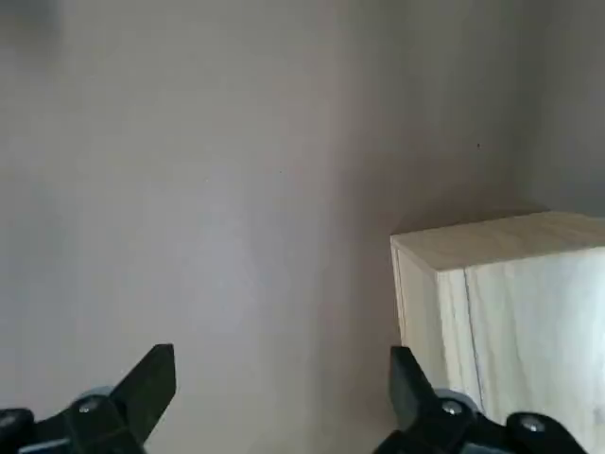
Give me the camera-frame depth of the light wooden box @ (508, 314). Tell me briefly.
The depth is 36.6cm.
